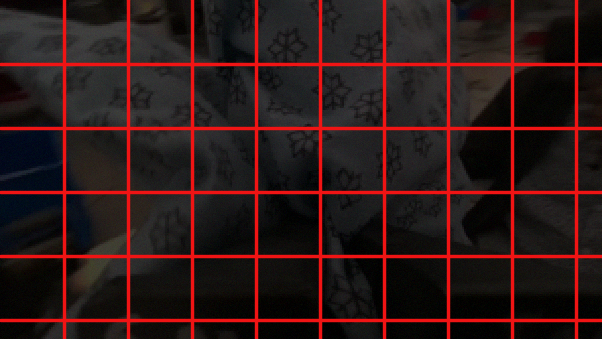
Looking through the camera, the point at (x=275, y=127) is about 3.3 inches away.
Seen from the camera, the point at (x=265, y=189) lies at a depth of 3.6 inches.
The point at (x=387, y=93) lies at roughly 3.3 inches from the camera.
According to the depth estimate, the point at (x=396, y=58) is 3.5 inches from the camera.
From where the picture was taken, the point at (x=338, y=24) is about 3.5 inches away.
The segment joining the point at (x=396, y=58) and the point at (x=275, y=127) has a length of 1.6 inches.
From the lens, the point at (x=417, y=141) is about 3.8 inches away.
